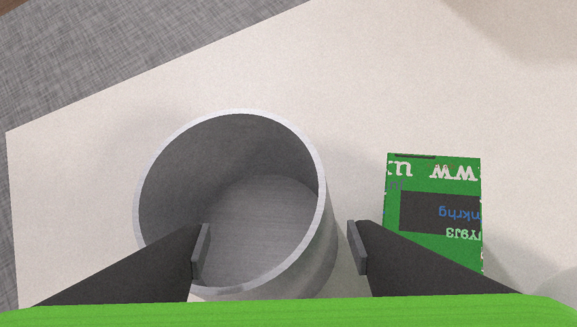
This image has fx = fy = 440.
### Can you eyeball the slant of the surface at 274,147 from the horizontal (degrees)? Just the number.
90

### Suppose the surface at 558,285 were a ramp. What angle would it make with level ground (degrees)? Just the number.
63

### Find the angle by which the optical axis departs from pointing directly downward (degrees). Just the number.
28

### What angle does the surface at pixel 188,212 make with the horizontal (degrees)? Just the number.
90

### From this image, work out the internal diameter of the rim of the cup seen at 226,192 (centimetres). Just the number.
8

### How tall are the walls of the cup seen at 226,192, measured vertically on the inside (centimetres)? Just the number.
7

